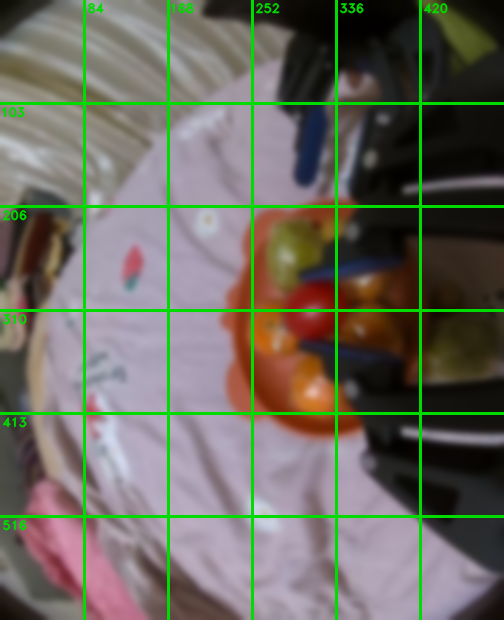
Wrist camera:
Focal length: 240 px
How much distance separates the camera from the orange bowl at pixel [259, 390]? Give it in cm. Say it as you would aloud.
Sixteen centimetres.
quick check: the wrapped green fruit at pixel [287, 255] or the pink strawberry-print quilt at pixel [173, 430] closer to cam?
The wrapped green fruit.
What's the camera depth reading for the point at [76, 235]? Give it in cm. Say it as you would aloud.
One hundred fourteen centimetres.
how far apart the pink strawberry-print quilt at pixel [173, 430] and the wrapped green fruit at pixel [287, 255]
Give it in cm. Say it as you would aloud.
Eighteen centimetres.
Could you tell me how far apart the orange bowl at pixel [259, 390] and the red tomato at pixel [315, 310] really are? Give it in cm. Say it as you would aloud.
Eight centimetres.
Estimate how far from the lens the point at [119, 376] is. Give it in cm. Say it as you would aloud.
Twenty-eight centimetres.
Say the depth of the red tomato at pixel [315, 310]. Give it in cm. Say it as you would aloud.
Ten centimetres.
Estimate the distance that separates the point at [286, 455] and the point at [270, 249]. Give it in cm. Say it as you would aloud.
Fourteen centimetres.
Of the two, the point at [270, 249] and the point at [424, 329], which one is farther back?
The point at [270, 249].
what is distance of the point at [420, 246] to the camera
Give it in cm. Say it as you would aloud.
Thirteen centimetres.
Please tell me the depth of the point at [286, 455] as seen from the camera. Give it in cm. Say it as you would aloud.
Fifteen centimetres.
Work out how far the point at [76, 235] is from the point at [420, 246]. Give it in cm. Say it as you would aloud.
One hundred sixty centimetres.
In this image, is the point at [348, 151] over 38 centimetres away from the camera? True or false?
False.
